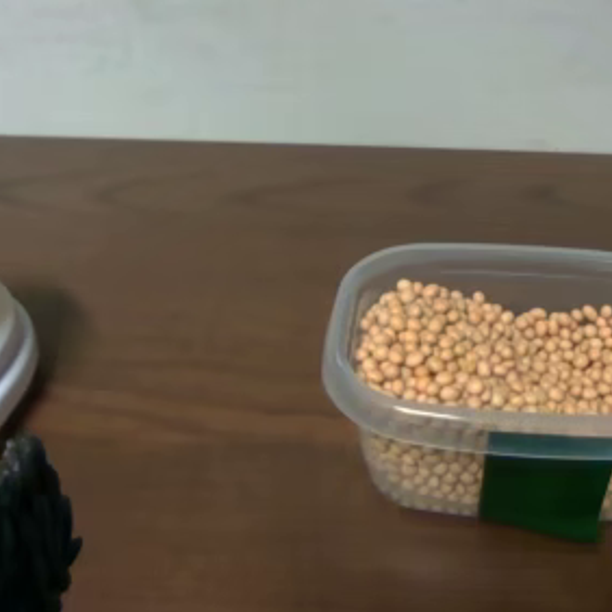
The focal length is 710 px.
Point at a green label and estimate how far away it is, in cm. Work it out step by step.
Pixel: (543, 491)
Opposite edges: (486, 467), (605, 491)
Size in the image = sqrt((605 - 486)^2 + (491 - 467)^2) = 121 px
Real size: about 4.8 cm
Depth = focal length * real size / size in the image = 710 * 4.8 / 121 = 28.2 cm
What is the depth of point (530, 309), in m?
0.336
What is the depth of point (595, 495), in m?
0.272
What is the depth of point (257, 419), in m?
0.342
